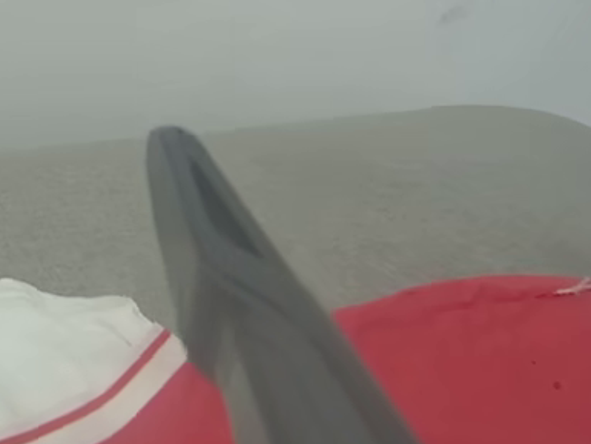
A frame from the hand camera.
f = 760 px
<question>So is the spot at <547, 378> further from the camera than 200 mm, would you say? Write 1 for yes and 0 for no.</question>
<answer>1</answer>
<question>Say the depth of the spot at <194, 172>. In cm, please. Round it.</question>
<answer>Close to 10 cm.</answer>
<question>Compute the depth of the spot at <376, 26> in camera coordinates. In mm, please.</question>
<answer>872 mm or so.</answer>
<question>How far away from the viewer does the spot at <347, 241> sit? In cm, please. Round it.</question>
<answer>That's 47 cm.</answer>
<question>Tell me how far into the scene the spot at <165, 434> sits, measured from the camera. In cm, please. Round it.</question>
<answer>About 31 cm from the camera.</answer>
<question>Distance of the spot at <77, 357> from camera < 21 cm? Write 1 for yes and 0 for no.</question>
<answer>0</answer>
